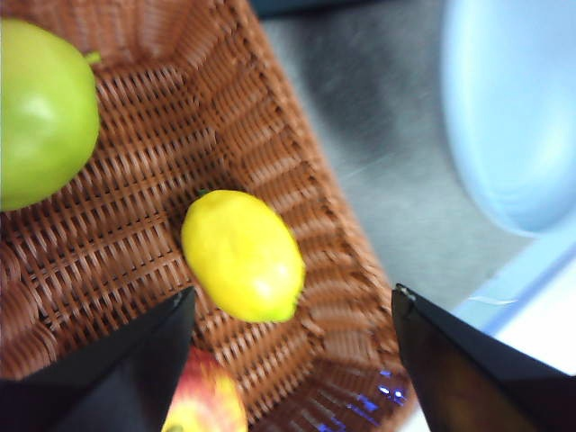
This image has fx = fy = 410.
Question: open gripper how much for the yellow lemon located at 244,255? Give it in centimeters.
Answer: 5.6

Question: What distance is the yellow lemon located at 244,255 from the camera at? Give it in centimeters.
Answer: 20.3

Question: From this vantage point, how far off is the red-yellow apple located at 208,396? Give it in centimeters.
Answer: 17.5

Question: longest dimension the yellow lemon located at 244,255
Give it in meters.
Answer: 0.080

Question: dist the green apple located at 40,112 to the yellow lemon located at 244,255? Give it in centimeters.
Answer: 10.5

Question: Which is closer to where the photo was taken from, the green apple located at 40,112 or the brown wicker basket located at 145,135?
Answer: green apple

